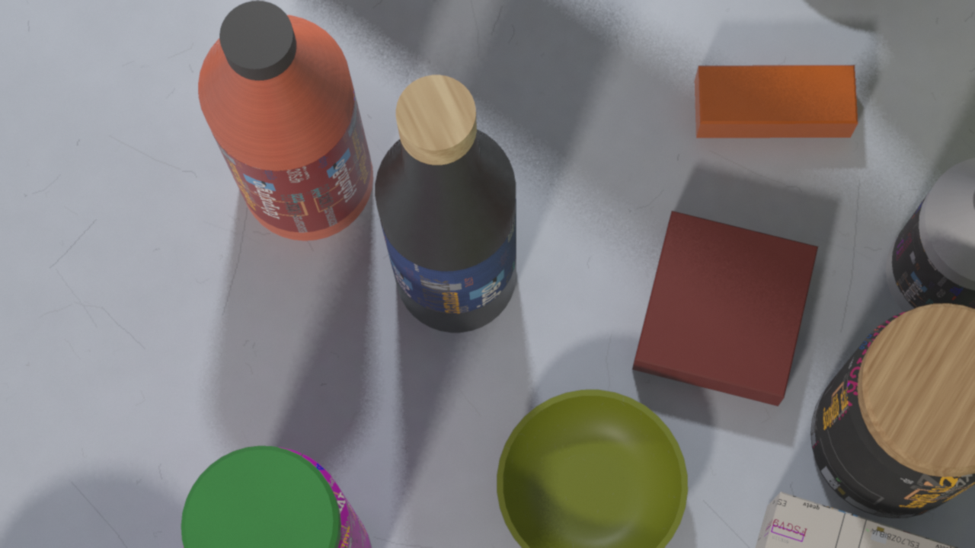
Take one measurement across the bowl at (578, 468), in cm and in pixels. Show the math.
True size ≈ 8.8 cm
Edge pixels: (497, 468), (685, 468)
Size in the image = 685 - 497 = 188 px
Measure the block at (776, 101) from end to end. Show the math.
True size ≈ 8.0 cm
Edge pixels: (695, 101), (856, 101)
Size in the image = 856 - 695 = 161 px
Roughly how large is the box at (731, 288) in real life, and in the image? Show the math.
True size ≈ 8.0 cm
Edge pixels: (707, 388), (746, 229)
Size in the image = sqrt((746 - 707)^2 + (388 - 229)^2) = 164 px
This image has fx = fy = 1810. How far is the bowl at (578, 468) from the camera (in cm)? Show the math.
Depth = focal length * true size / size in the image = 1810 * 8.8 / 188 = 84.7 cm
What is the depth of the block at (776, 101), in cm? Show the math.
Depth = focal length * true size / size in the image = 1810 * 8.0 / 161 = 89.9 cm
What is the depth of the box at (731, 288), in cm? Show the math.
Depth = focal length * true size / size in the image = 1810 * 8.0 / 164 = 88.3 cm
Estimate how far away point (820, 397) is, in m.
0.865
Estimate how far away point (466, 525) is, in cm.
86.7
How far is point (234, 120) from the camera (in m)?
0.771
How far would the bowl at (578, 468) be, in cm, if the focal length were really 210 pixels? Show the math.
Depth = focal length * true size / size in the image = 210 * 8.8 / 188 = 9.8 cm
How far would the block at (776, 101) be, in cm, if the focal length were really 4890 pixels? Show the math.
Depth = focal length * true size / size in the image = 4890 * 8.0 / 161 = 243.0 cm
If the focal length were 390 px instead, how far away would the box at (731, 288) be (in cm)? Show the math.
Depth = focal length * true size / size in the image = 390 * 8.0 / 164 = 19.0 cm
